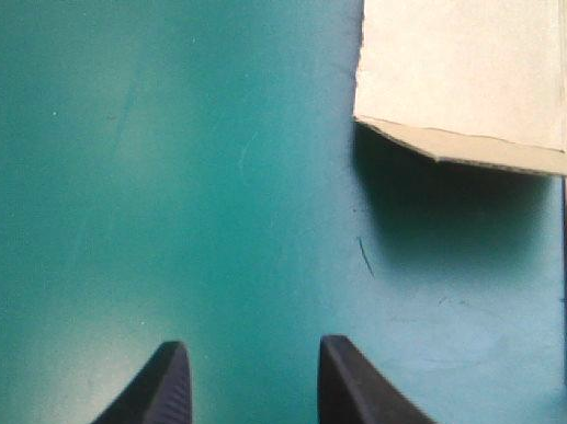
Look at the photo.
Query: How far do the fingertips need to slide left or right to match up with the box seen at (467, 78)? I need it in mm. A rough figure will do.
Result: right: 105 mm
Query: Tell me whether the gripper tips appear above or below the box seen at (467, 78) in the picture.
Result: below
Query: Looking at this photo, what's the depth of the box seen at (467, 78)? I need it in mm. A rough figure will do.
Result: approx. 261 mm
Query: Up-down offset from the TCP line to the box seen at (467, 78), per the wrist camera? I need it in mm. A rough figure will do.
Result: up: 50 mm
